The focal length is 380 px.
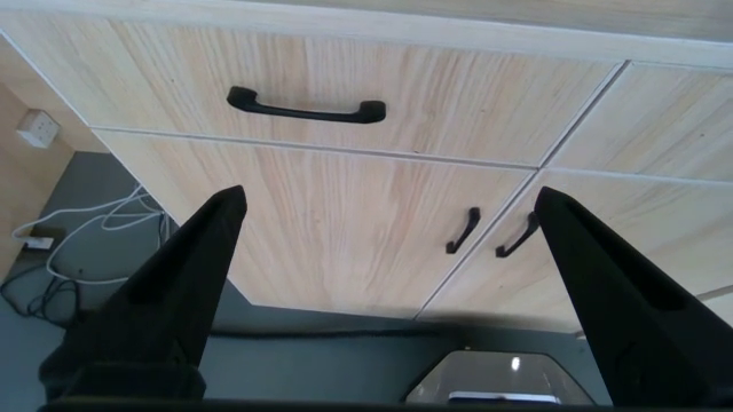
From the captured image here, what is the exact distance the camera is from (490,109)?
30.0cm

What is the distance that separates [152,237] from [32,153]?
378 millimetres

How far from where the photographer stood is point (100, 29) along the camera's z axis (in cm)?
25.9

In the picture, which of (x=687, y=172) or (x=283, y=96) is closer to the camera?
(x=283, y=96)

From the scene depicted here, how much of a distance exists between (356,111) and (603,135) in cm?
20.7

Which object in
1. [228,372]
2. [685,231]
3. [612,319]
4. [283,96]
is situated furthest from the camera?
[228,372]

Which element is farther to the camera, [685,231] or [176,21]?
[685,231]

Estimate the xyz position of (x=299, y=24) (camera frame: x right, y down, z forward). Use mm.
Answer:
(-43, -120, 245)

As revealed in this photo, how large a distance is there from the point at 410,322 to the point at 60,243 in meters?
0.956

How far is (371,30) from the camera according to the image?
245 mm

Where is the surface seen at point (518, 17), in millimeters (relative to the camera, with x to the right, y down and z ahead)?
(94, -120, 235)

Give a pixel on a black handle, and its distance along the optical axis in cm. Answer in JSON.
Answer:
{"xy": [305, 111], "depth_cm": 29.7}

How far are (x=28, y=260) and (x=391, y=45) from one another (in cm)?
119.0

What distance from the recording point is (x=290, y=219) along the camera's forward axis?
0.500 m

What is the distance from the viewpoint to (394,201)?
440mm

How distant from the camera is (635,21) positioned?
235 millimetres

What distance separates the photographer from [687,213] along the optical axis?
16.48 inches

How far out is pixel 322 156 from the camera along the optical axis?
371 mm

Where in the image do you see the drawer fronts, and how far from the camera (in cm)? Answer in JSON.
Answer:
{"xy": [343, 218], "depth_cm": 48.6}
